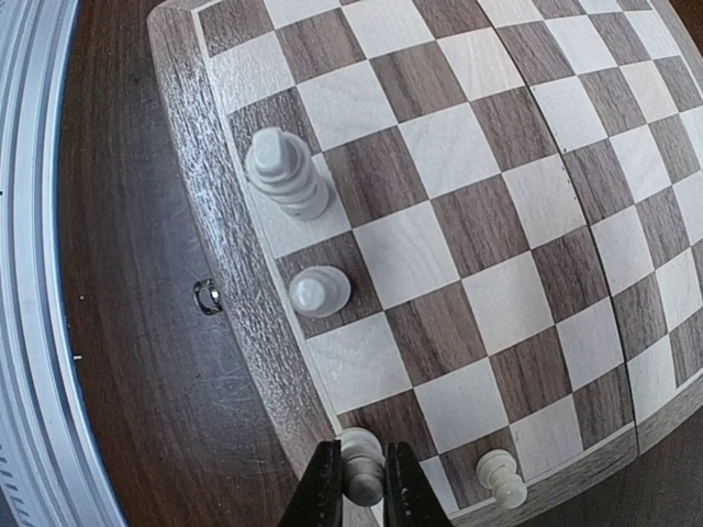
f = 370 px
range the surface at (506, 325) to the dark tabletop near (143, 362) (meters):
0.162
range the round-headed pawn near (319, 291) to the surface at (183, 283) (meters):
0.096
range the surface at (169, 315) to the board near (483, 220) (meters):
0.140
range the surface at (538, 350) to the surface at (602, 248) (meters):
0.049
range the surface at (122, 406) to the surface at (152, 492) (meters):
0.051
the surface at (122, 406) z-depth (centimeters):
15.5
